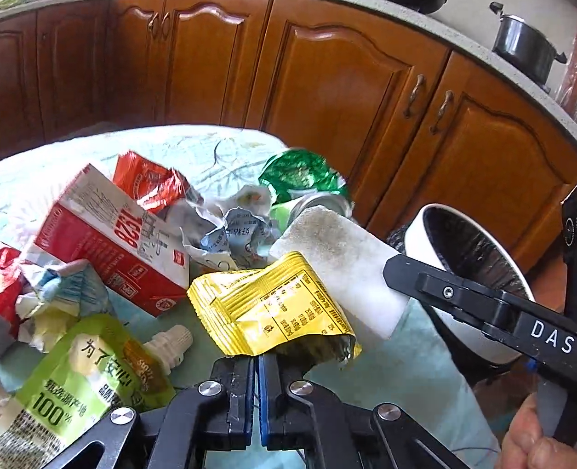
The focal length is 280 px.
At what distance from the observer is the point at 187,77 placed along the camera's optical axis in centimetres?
80.6

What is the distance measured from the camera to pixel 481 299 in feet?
0.314

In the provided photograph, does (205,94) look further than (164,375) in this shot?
Yes

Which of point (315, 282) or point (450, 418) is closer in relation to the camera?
point (315, 282)

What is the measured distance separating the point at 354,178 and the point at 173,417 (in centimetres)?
70.7

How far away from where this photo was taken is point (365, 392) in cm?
14.2

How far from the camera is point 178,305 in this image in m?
0.157

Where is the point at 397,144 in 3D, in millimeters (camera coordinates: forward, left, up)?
(606, -256, 211)

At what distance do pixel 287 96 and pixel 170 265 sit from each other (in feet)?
2.206

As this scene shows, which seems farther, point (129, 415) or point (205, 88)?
point (205, 88)

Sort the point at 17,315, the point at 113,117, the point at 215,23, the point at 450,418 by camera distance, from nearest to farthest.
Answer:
1. the point at 17,315
2. the point at 450,418
3. the point at 215,23
4. the point at 113,117

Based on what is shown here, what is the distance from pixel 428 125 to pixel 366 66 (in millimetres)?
189

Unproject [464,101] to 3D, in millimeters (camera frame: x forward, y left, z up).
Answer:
(473, -384, 290)

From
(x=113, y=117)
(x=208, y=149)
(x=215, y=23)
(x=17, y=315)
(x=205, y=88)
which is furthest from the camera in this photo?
(x=113, y=117)

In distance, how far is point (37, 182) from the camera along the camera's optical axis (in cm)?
19.4

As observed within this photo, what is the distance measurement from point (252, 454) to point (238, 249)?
0.359ft

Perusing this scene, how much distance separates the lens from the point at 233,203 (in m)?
0.163

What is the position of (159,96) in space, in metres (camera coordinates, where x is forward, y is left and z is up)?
(0.910, 0.469, 0.541)

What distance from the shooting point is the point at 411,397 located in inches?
5.83

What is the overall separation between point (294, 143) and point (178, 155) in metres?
0.515

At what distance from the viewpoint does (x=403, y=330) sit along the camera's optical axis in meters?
0.190

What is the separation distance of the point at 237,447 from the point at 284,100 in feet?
2.493

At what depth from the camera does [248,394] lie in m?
0.077
